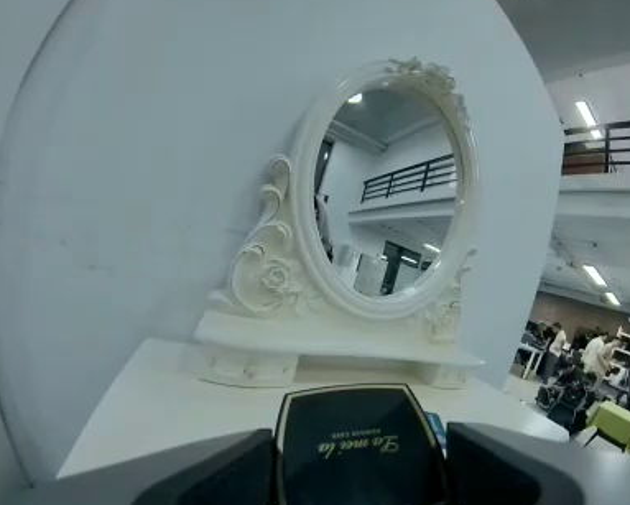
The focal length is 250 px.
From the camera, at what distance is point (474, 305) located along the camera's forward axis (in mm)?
709

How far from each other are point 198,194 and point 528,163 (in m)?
1.127

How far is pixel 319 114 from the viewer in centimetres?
52.2

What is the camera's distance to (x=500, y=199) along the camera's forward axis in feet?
2.362

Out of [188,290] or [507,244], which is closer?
[188,290]

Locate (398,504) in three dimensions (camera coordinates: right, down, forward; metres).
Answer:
(0.028, 0.092, 0.059)

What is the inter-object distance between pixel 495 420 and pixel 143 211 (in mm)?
900

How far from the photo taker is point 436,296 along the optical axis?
0.645 meters

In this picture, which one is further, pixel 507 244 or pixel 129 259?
pixel 507 244

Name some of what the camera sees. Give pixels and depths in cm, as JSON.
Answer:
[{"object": "black makeup compact", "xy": [357, 461], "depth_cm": 7.5}]

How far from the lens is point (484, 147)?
0.674 m

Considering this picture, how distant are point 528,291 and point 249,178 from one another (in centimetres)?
115.7

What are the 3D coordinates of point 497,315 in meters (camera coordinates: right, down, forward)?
(0.692, 0.215, 0.767)

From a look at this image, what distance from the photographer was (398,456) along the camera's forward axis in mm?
75

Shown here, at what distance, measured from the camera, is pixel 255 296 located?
0.507 m

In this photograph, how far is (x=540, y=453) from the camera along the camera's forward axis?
0.125 feet

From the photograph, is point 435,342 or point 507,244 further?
point 507,244

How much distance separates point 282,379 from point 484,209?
761 mm
